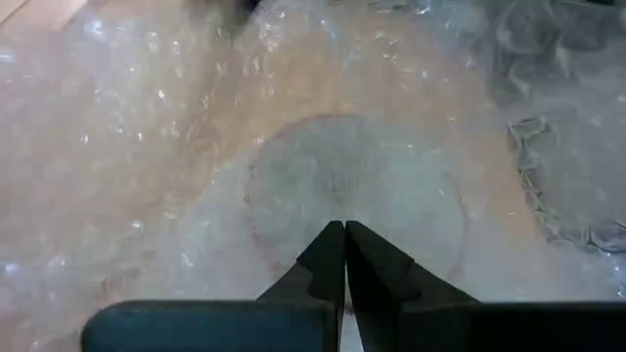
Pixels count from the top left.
* **3D dist the point at (296,280) to the point at (169,249):** 17.3 cm
* **closest to lens, the point at (433,236) or the point at (238,26):** the point at (433,236)
* **the point at (238,26) to the point at (138,274) straight line:** 24.9 cm
* **sensor-to-point at (487,249) distance:** 24.5 cm
* **camera-nearest of the point at (78,276) and the point at (296,280):** the point at (296,280)
